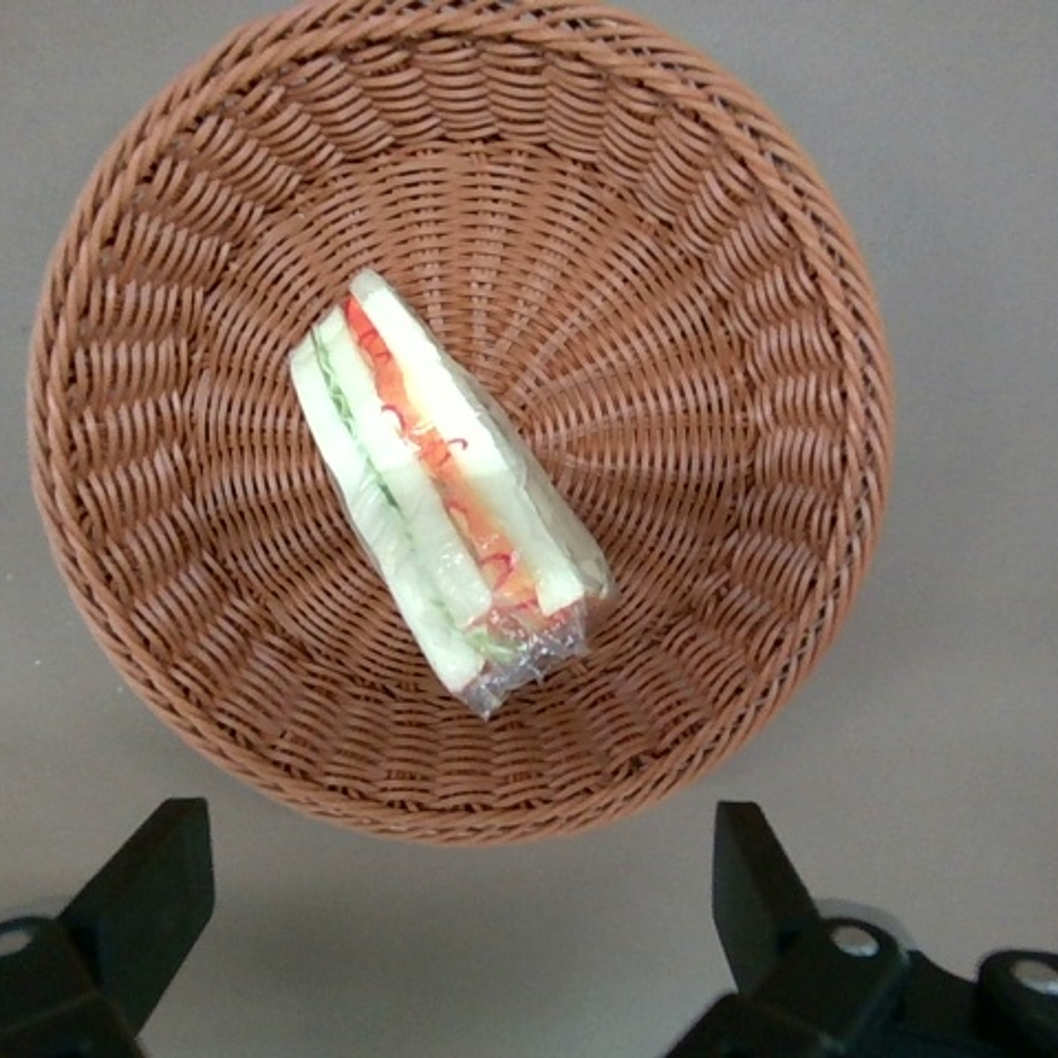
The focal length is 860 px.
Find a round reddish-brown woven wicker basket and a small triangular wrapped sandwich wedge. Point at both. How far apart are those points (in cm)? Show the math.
Round reddish-brown woven wicker basket: pixel (704, 263), depth ~ 31.2 cm
Small triangular wrapped sandwich wedge: pixel (446, 492), depth ~ 24.2 cm
Offset across the image ~ 12.4 cm
Depth offset = 31.2 - 24.2 = 7.0 cm
Straight-line distance = sqrt(offset across the image**2 + depth offset**2) = sqrt(12.4**2 + 7.0**2) = 14.2 cm
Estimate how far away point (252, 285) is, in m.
0.32
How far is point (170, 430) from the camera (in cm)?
32.4
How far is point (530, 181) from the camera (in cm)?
30.6
